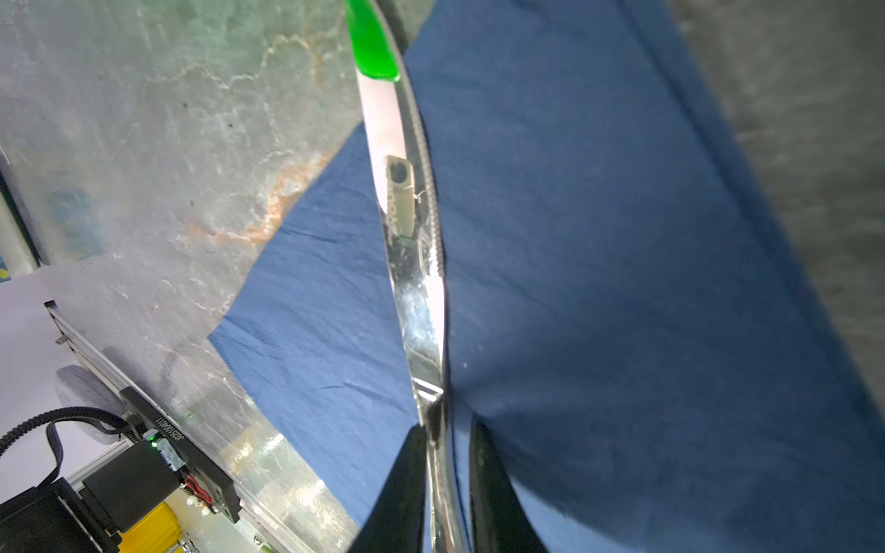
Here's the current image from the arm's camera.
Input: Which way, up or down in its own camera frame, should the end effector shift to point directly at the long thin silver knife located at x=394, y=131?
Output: Up.
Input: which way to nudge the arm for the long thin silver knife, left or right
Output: Left.
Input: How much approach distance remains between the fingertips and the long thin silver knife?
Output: Approx. 1.2 cm.
